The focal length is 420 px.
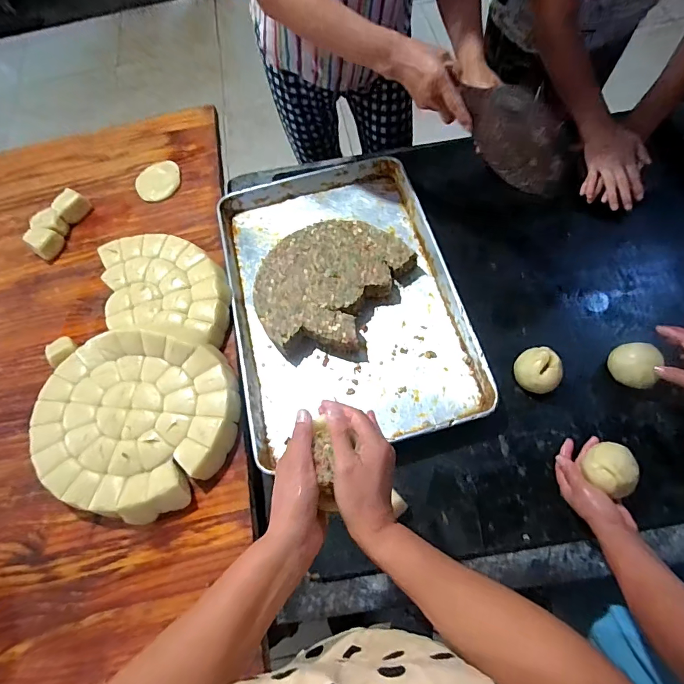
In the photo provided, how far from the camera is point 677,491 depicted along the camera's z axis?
1.967 ft

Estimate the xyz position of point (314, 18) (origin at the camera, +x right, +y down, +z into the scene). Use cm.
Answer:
(-4.0, -49.7, 66.4)

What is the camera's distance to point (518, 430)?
67.4 cm

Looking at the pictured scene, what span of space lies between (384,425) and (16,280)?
0.80 meters

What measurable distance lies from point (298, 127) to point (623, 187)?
80.8 cm

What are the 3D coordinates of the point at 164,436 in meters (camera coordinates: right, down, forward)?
(-0.276, 0.150, 0.661)

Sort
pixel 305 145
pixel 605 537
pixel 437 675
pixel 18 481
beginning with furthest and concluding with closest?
pixel 305 145 → pixel 18 481 → pixel 605 537 → pixel 437 675

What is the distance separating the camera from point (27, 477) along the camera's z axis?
70.2cm

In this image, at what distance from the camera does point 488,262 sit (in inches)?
31.88

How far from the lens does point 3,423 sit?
75.5cm

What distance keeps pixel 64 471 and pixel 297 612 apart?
0.42m

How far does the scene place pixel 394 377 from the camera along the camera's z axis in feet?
2.40

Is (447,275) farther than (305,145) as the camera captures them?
No

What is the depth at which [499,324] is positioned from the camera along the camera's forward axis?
0.75m

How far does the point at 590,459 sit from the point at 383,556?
39.2 cm

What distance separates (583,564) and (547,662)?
0.39 metres

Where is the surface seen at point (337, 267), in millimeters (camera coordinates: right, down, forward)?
(-6, -140, 792)

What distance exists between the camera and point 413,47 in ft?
2.08

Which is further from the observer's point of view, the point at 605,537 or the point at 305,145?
the point at 305,145

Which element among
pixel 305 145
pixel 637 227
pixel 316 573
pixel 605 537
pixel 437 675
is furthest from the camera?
pixel 305 145

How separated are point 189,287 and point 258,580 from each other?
0.57 m

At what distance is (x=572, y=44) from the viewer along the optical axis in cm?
76.9
